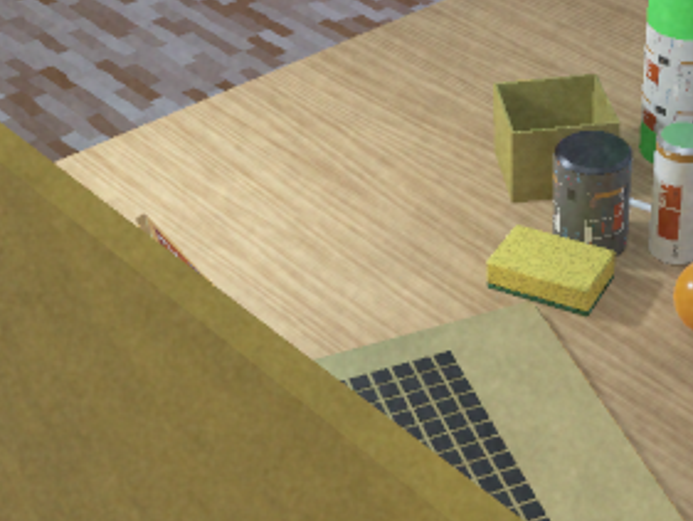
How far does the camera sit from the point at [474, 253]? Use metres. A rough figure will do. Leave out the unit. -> 1.3
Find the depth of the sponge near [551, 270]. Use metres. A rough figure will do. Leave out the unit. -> 1.2
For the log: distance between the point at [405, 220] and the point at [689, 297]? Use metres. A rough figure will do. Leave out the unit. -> 0.3
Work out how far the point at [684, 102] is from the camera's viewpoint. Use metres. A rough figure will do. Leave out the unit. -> 1.3
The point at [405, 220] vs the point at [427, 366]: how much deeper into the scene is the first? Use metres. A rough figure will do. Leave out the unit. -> 0.2
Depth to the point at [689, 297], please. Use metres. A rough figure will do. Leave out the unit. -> 1.1
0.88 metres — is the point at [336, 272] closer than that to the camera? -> No.
